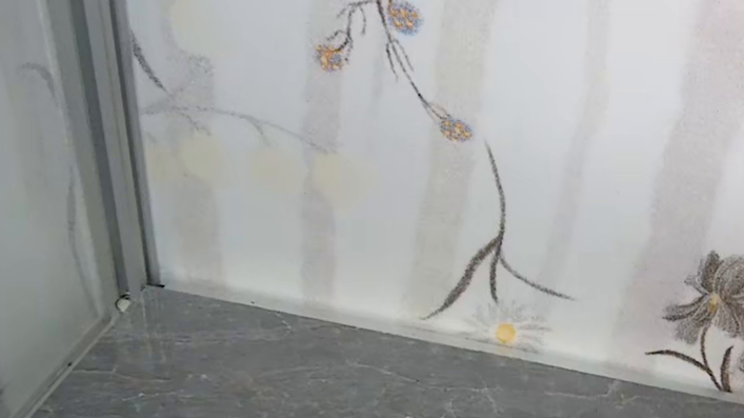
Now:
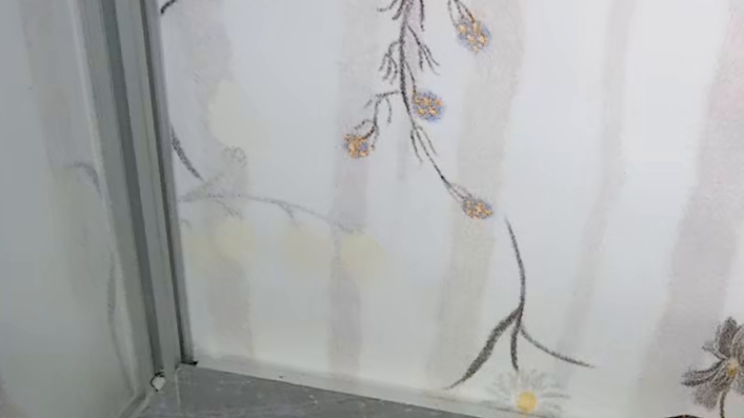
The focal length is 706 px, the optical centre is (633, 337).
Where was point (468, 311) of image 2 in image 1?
[446, 238]
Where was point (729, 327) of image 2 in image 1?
[712, 262]
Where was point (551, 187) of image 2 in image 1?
[533, 110]
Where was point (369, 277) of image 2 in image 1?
[344, 200]
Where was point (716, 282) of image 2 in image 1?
[699, 215]
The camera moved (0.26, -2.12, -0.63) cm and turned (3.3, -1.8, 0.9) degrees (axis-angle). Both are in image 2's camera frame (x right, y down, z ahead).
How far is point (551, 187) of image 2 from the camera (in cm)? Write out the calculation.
Same point in image 1: (533, 110)
Lens distortion: small, but non-square pixels can throw off triangulation
Estimated depth ~ 57.9 cm
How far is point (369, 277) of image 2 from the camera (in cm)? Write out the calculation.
Same point in image 1: (344, 200)
Lens distortion: small, but non-square pixels can throw off triangulation
Estimated depth ~ 60.8 cm
